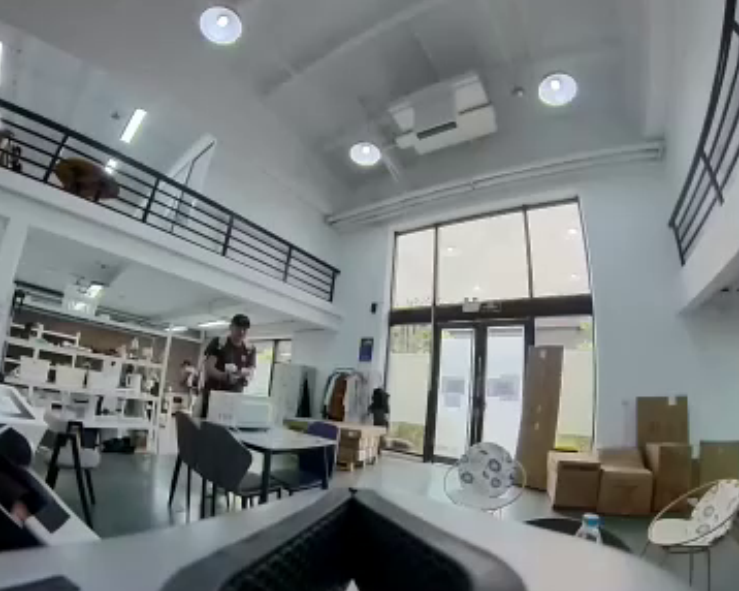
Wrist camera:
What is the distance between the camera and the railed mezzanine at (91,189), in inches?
123.6 inches
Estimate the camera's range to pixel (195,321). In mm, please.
5841 millimetres
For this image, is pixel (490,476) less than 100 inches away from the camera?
yes
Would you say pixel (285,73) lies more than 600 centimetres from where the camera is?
no
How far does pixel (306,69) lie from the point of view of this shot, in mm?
4250 millimetres
